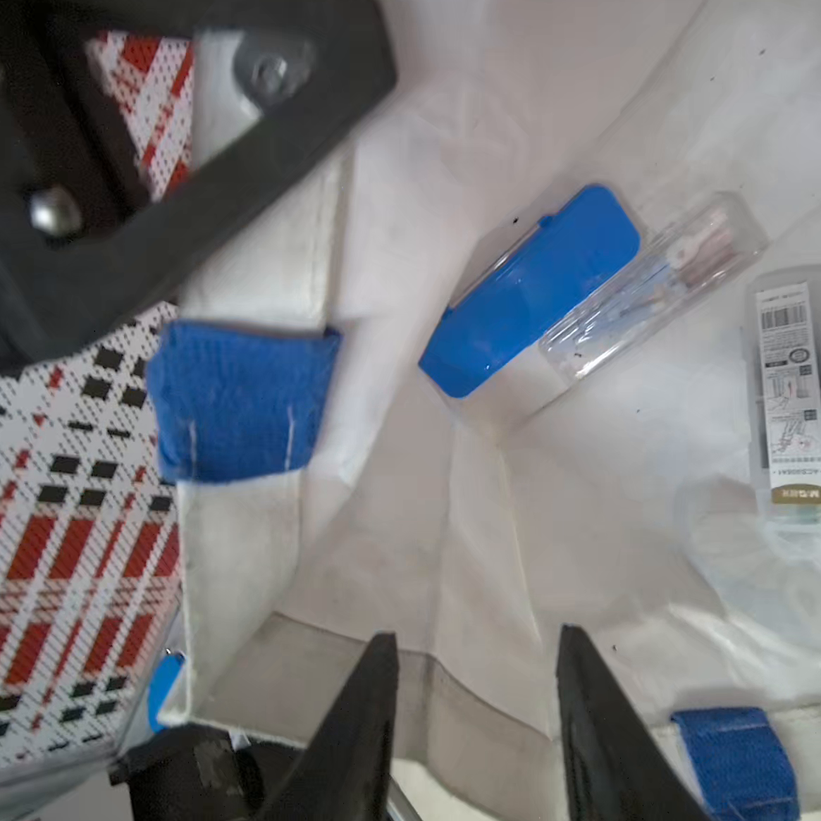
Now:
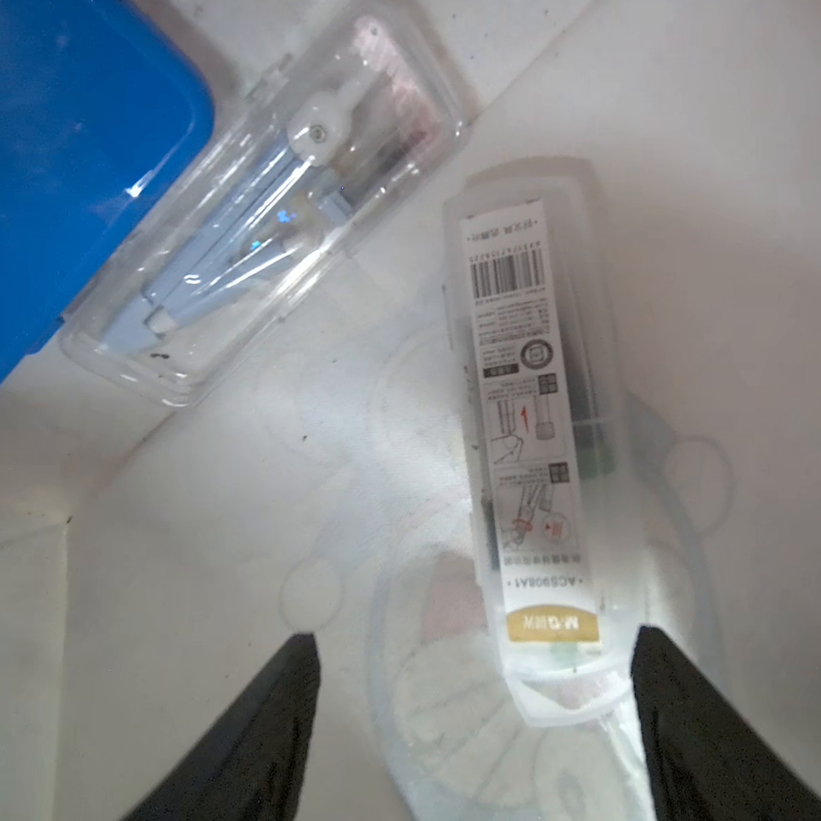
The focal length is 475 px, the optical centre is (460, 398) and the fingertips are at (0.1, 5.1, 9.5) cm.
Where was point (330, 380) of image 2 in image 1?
[659, 381]
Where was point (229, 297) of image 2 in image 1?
[617, 330]
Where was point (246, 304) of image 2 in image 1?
[623, 335]
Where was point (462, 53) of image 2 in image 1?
[761, 218]
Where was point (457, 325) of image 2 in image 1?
[748, 345]
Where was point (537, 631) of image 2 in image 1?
[791, 498]
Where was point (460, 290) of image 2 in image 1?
[752, 327]
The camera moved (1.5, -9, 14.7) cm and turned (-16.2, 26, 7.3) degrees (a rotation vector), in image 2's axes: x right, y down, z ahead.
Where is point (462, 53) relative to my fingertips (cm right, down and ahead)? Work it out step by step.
Match in image 1: (761, 218)
Lens distortion: small, but non-square pixels can throw off triangulation
Depth ≈ 12.4 cm
Right of the camera ≈ 0.0 cm
Down from the camera ≈ -8.4 cm
From the fingertips = (right, down, depth) - fingertips = (0.0, -8.4, 12.4) - (0.1, 5.1, 9.5) = (-0.1, -13.5, 2.9) cm
Is that point where the fingertips would close? no
